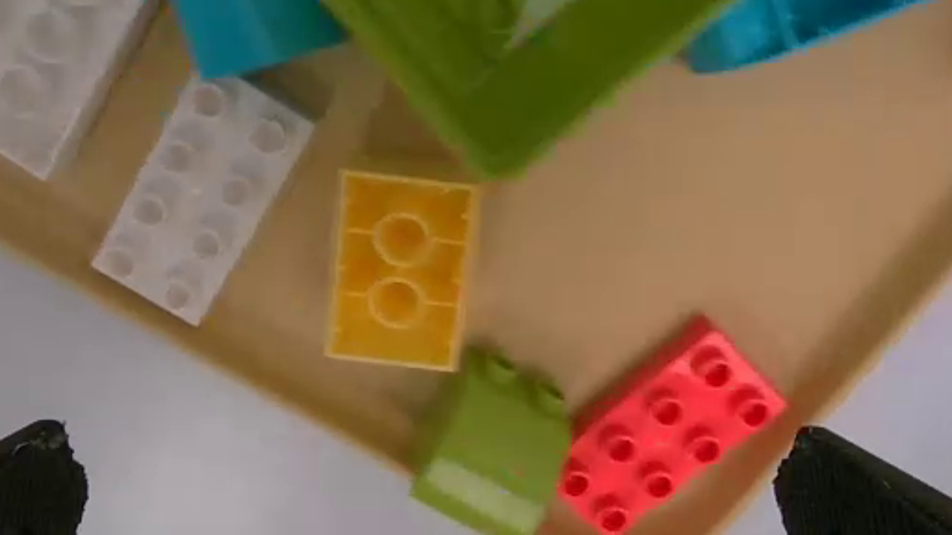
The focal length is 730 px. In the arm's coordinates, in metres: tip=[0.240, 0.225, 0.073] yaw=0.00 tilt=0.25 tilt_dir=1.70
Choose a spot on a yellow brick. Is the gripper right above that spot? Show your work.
Yellow brick: at (399, 268)
Going straight down, the gripper lands at: (438, 277)
Offset right in the image ≈ -0.009 m
Offset up in the image ≈ 0.002 m
Image right, in the arm's axes = (cos(yaw), sin(yaw)) = (cos(0.00), sin(0.00)) = (1.000, 0.000)
Image up, in the arm's axes = (-sin(yaw), cos(yaw)) = (0.000, 1.000)
Move = offset right * image right + offset up * image up = -0.009 * (1.000, 0.000) + 0.002 * (0.000, 1.000) = (-0.009, 0.002) m
New position = tip + move = (0.240, 0.225) + (-0.009, 0.002) = (0.231, 0.227) m
Length of the move = sqrt((-0.009)^2 + 0.002^2) = 0.009 m
Lined up (within 0.02 m)? 0.009 < 0.02, so yes
